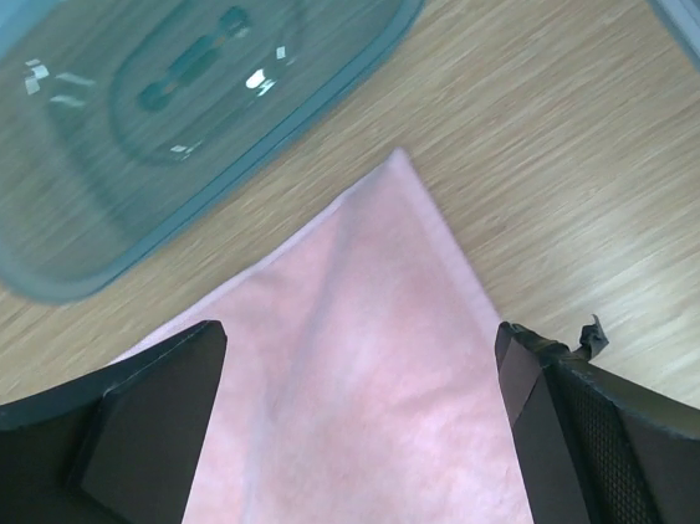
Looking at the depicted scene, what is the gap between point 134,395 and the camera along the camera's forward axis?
9.5 centimetres

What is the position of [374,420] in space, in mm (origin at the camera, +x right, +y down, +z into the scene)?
(18, 111, 337)

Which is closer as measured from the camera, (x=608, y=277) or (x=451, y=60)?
(x=608, y=277)

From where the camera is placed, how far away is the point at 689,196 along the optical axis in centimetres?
28.2

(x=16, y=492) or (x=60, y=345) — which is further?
(x=60, y=345)

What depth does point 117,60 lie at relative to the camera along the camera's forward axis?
15.21 inches

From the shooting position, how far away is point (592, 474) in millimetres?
86

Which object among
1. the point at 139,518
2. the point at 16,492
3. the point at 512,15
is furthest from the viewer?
the point at 512,15

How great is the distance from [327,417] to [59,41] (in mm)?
357

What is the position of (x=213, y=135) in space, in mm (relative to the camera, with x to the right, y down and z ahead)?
(-101, -93, 365)

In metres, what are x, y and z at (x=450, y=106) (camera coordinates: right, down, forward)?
(0.067, -0.103, 0.322)

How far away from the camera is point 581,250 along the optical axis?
300mm

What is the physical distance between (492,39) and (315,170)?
0.146 m

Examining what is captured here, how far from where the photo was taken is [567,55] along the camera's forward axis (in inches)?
11.88

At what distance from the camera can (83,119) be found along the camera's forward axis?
1.311 ft

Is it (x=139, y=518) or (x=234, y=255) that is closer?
(x=139, y=518)

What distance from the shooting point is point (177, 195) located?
375 millimetres

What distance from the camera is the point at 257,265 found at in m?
0.361

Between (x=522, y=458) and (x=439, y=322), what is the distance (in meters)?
0.201

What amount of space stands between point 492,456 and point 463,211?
163 mm

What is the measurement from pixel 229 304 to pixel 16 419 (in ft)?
0.973

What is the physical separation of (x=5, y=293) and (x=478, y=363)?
15.84 inches

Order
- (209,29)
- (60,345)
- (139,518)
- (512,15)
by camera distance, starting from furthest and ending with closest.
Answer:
(60,345), (209,29), (512,15), (139,518)
